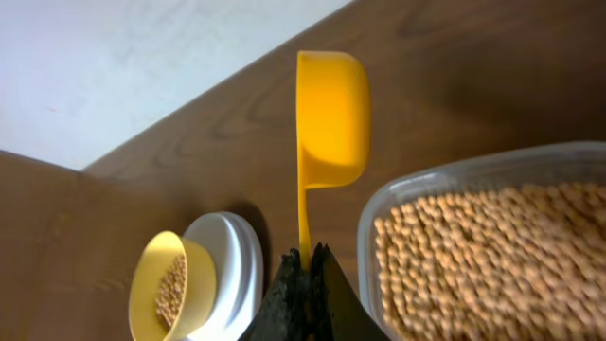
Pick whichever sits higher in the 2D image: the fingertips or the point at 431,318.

The fingertips

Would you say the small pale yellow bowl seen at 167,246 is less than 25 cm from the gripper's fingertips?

No

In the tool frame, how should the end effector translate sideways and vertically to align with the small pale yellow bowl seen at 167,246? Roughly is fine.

16 cm to the left, 17 cm down

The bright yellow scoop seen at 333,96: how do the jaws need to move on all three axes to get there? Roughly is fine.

1 cm to the right, 5 cm up, 4 cm forward

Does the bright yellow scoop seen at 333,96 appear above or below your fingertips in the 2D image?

Above

